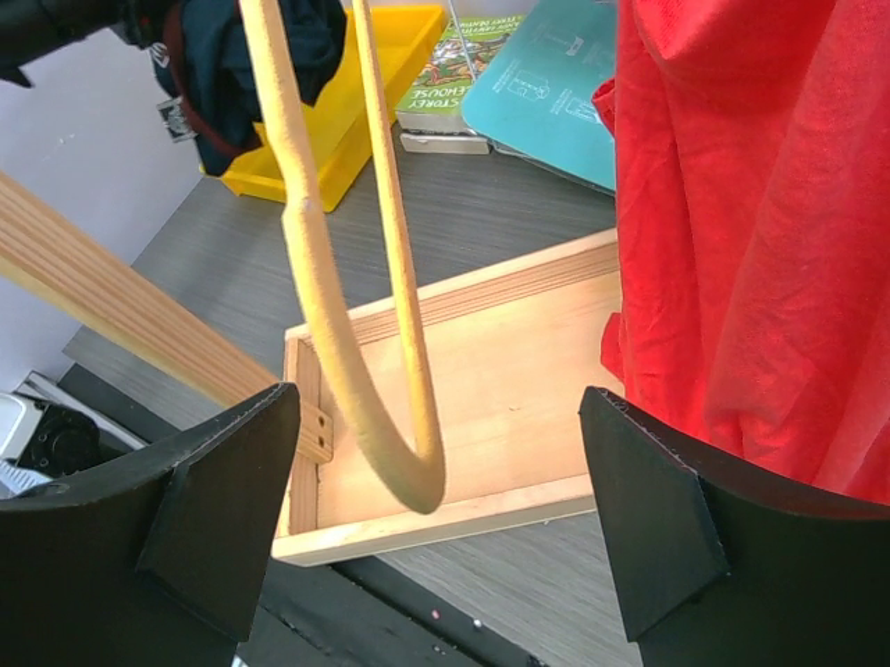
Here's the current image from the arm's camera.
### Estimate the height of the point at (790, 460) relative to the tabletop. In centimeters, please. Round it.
14cm.

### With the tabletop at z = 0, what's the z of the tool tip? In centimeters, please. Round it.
34cm.

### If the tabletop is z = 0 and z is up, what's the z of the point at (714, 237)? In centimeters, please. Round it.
23cm.

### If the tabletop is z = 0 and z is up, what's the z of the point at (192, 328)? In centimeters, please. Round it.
22cm.

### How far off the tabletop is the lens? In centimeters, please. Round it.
47cm.

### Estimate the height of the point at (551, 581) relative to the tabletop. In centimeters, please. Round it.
0cm.

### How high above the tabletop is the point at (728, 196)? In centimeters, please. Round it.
25cm.

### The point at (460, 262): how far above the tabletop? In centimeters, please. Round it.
0cm.

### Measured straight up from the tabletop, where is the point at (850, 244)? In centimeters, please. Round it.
28cm.

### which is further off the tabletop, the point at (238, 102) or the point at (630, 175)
The point at (630, 175).

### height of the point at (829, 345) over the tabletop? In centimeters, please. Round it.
22cm.

